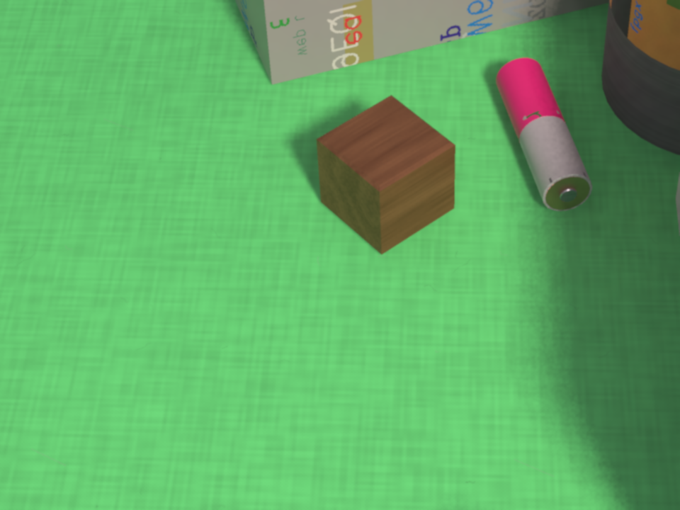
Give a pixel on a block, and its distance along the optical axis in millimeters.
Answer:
(387, 173), 565 millimeters

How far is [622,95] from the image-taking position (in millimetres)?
619

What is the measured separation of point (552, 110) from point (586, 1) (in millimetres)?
82

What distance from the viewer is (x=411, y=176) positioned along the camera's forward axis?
56.8 cm

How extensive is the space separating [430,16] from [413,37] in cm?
1.1

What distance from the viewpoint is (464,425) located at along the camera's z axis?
1.756ft

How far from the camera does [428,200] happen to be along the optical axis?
23.01 inches

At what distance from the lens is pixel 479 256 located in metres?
0.584

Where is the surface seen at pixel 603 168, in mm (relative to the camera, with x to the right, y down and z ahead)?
(98, -32, 611)

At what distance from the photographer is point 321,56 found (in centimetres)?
64.6

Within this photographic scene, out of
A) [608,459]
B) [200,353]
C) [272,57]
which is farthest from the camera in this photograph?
[272,57]

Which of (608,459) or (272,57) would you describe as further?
(272,57)

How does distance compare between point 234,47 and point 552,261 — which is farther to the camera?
point 234,47

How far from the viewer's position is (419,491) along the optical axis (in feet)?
1.702

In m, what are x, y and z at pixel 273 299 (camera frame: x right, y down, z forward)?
(-0.023, 0.016, 0.575)

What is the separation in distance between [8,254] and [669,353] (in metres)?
0.235

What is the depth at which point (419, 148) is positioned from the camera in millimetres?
573

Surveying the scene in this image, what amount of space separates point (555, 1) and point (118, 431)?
257 millimetres
